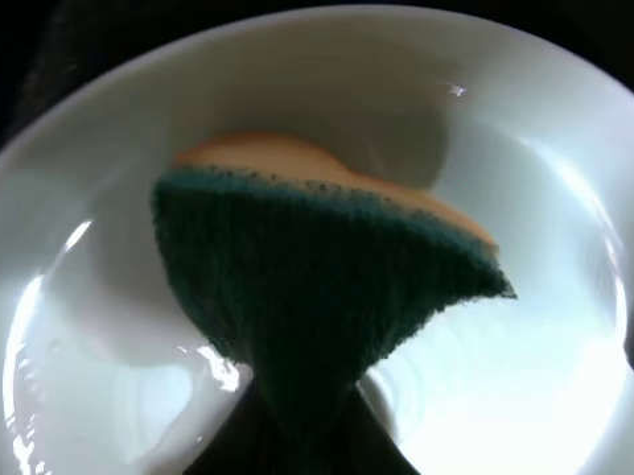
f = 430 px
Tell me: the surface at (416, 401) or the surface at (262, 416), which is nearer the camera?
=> The surface at (262, 416).
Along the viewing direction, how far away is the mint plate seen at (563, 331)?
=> 0.118 m.
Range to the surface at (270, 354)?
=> 0.077 m.
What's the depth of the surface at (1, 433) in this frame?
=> 0.097 m.
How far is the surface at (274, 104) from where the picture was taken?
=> 0.088 m.
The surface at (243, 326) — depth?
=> 0.078 m.
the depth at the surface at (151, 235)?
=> 0.094 m.
